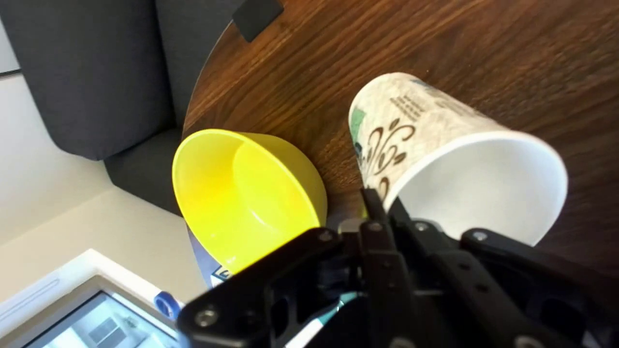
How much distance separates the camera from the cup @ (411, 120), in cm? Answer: 17.2
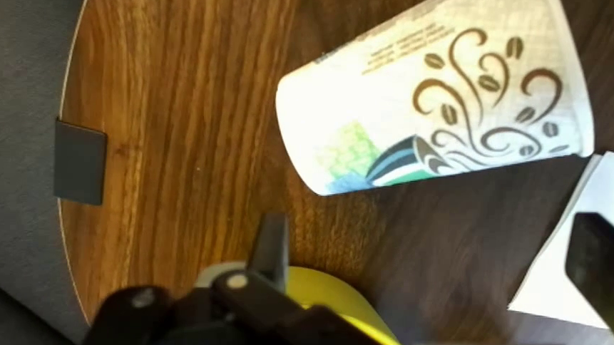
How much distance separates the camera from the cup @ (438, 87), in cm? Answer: 18.9
